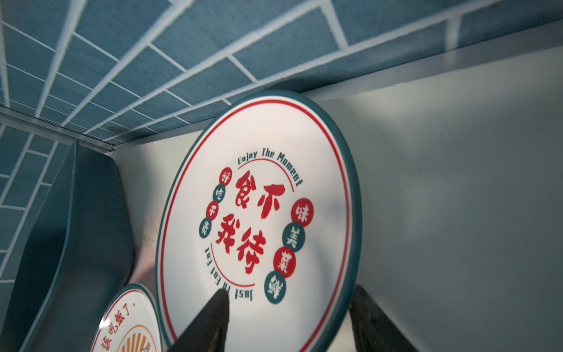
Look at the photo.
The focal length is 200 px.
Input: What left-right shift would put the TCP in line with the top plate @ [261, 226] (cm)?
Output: 1.8 cm left.
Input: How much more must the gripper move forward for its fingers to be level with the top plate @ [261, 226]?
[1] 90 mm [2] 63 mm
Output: [2] 63 mm
